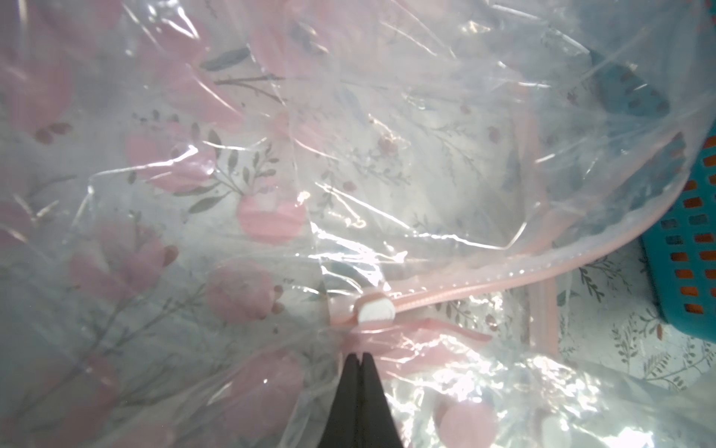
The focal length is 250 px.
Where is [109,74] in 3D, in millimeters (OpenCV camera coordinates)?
(-92, -51, 92)

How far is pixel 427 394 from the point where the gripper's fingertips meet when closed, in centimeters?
4.2

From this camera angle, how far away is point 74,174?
3.32 inches

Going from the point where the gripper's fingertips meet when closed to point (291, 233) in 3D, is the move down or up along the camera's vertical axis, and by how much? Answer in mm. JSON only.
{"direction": "up", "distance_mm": 47}

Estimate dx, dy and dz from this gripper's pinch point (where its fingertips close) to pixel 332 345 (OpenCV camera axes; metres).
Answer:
(-0.011, -0.004, 0.008)

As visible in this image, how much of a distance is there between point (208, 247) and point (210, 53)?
77mm

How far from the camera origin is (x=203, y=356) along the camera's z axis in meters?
0.088

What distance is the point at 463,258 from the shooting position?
0.133m

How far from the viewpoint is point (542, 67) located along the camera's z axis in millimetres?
188

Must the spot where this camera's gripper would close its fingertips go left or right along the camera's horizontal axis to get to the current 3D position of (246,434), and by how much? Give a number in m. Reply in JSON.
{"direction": "left", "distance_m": 0.039}

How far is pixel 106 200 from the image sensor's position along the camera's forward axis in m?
0.086

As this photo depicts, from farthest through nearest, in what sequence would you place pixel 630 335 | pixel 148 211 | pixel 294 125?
pixel 630 335
pixel 294 125
pixel 148 211

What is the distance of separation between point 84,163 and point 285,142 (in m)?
0.068

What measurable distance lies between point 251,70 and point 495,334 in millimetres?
169

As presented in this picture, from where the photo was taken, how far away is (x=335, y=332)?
0.104 meters

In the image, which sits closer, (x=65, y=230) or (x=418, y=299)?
(x=65, y=230)

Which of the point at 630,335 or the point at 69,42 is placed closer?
the point at 69,42

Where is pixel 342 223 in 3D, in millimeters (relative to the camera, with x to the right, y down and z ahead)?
(-7, 0, 113)

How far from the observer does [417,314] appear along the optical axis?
0.119 meters

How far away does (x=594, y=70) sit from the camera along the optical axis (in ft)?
0.700

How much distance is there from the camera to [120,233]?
0.086 meters

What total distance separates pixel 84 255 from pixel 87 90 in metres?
0.055

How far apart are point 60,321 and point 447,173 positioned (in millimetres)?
163

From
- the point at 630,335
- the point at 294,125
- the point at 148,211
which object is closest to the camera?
the point at 148,211

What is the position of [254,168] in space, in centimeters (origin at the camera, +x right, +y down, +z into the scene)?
(-4.3, -2.1, 10.4)

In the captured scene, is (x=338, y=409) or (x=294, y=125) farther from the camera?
(x=294, y=125)

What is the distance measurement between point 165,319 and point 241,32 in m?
0.115
